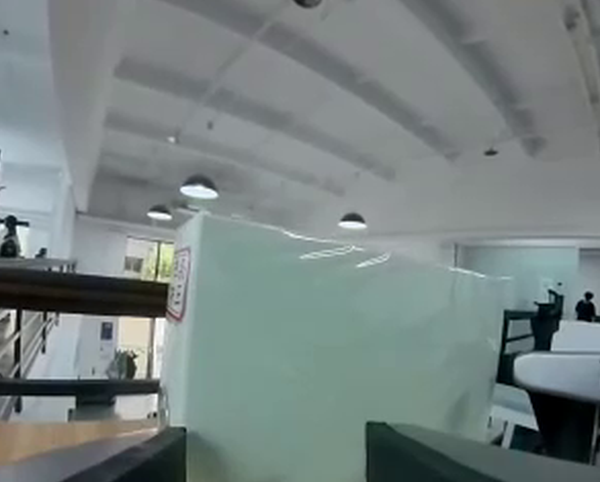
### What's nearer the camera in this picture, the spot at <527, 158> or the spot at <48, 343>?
spot at <48, 343>

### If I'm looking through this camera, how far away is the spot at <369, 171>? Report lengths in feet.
20.7

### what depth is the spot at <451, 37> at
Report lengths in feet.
9.3

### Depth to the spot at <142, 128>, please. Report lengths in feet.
16.3

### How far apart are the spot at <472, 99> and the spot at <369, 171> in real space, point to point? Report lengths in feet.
8.6

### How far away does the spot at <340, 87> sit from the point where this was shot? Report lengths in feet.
12.9

